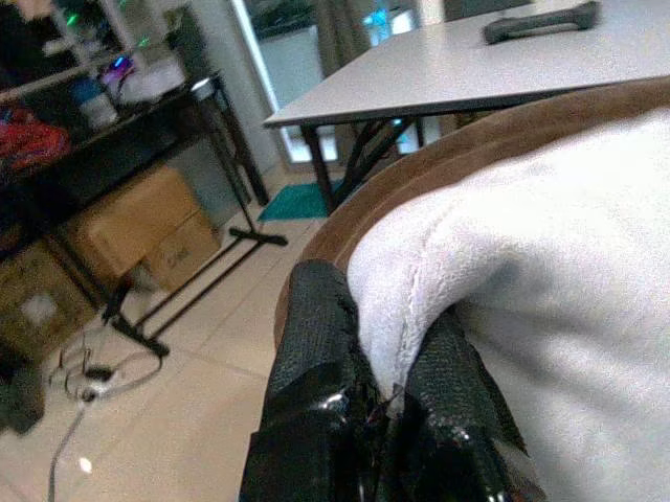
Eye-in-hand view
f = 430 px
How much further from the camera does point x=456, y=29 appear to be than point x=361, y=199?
44.5 centimeters
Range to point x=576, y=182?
10.2 centimeters
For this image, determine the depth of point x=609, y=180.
10.3 centimeters
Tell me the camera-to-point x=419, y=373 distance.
6.1 centimeters
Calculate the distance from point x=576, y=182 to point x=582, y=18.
83.8 centimeters
